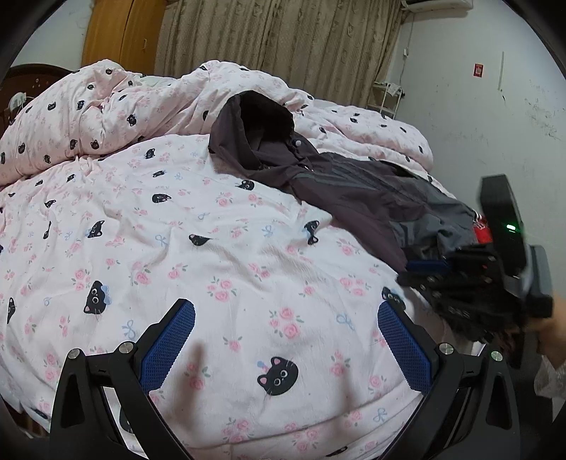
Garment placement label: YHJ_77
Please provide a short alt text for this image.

Dark clothing lies on a bed in a curtained room, with gripper jaws in the foreground.

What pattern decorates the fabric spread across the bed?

Black cat motifs and pink flowers

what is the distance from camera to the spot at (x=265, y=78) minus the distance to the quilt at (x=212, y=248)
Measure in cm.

27.4 cm.

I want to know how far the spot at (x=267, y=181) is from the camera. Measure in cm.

34.3 cm.

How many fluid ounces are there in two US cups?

16 US fluid ounces

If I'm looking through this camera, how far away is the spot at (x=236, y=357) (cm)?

13.5 cm.

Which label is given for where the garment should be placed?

YHJ_77

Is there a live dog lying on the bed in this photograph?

No, there is not.

